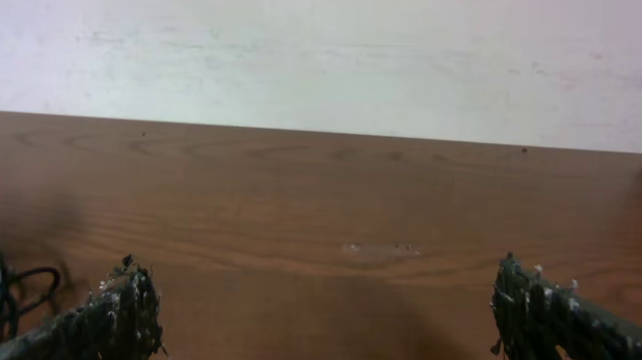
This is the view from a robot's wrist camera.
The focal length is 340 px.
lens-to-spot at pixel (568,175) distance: 516 millimeters
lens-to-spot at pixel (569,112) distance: 571 millimeters
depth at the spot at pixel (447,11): 509 millimeters
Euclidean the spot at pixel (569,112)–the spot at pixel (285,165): 491 millimeters
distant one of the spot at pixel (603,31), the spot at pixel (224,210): the spot at pixel (603,31)
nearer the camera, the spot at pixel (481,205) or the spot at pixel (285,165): the spot at pixel (481,205)
